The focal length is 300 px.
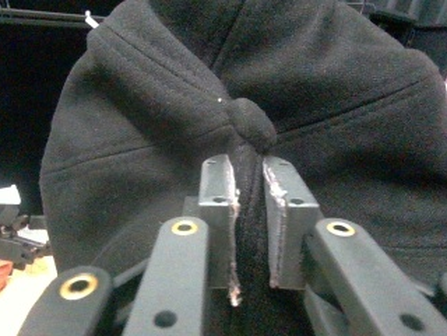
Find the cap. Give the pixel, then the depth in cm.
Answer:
(352, 105), 13.8 cm

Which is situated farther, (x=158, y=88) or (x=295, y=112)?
(x=295, y=112)

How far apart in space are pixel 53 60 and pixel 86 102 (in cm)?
104.8

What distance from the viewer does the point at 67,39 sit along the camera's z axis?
1016 millimetres

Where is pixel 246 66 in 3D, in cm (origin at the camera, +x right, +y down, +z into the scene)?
(1.1, -5.0, 15.0)

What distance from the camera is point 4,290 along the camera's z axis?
1.456 ft

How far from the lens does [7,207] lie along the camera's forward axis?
1.433 ft

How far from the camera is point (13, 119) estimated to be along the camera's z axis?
3.252ft

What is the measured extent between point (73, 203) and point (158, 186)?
0.131 feet

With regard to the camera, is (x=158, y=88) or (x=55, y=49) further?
(x=55, y=49)

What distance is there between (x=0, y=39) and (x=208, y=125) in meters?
1.082

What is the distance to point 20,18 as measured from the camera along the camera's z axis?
891mm

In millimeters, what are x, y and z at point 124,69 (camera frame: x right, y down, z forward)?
(-42, -42, 129)

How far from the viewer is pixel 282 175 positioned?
0.094 m

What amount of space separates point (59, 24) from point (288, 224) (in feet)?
3.827

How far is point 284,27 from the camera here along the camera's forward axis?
0.151 meters

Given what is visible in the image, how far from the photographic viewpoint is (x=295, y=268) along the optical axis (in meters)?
0.081
